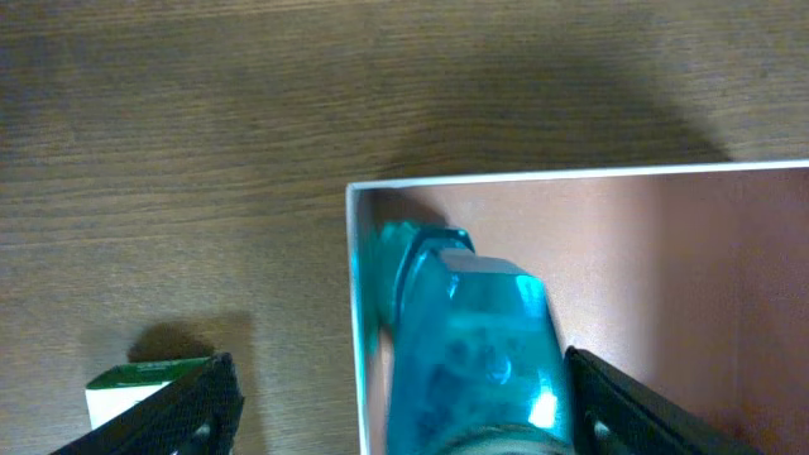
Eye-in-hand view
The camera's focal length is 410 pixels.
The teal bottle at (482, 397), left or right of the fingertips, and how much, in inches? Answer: That's 0.6 in right.
